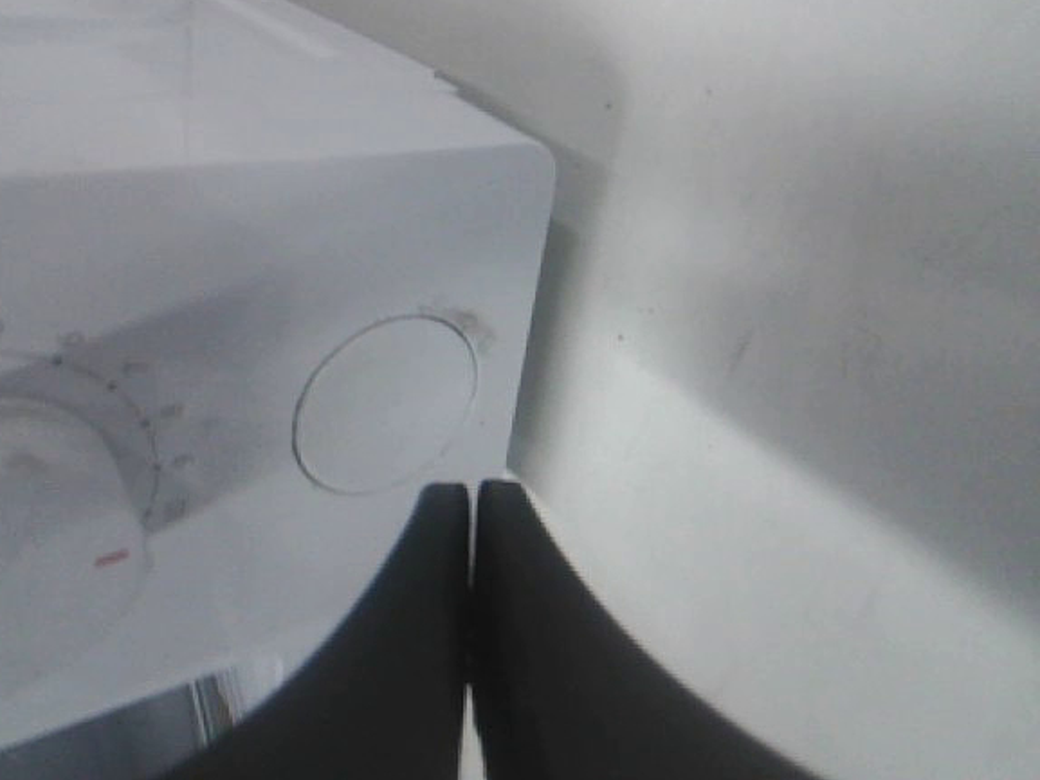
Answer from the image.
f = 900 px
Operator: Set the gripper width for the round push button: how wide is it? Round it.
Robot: 0.04 m
